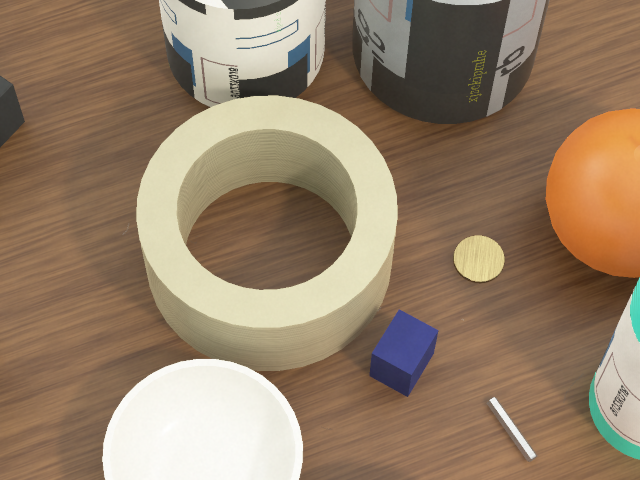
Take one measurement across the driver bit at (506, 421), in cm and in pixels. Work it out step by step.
Physical span ≈ 3.1 cm
Edge pixels: (490, 399), (533, 459)
Span in pixels = sqrt((533 - 490)^2 + (459 - 399)^2) = 74 px
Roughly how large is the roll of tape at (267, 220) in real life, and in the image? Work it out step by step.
Physical span ≈ 11.9 cm
Edge pixels: (267, 96), (267, 370)
Span in pixels = 370 - 96 = 274 px
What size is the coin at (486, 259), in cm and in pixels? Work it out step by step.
Physical span ≈ 2.3 cm
Edge pixels: (453, 259), (504, 259)
Span in pixels = 504 - 453 = 51 px
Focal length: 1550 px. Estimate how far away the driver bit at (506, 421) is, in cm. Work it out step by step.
Distance from the camera = focal length * physical span / span in pixels = 1550 * 3.1 / 74 = 64.9 cm
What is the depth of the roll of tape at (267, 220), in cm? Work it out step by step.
Distance from the camera = focal length * physical span / span in pixels = 1550 * 11.9 / 274 = 67.3 cm
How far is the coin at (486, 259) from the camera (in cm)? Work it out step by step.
Distance from the camera = focal length * physical span / span in pixels = 1550 * 2.3 / 51 = 69.9 cm
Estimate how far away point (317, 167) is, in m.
0.686
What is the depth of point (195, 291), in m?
0.634
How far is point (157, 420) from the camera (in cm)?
65.0
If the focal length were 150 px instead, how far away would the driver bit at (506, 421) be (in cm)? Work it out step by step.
Distance from the camera = focal length * physical span / span in pixels = 150 * 3.1 / 74 = 6.3 cm
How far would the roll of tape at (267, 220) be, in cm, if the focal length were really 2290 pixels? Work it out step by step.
Distance from the camera = focal length * physical span / span in pixels = 2290 * 11.9 / 274 = 99.5 cm
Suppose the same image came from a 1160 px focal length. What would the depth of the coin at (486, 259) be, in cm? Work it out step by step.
Distance from the camera = focal length * physical span / span in pixels = 1160 * 2.3 / 51 = 52.3 cm
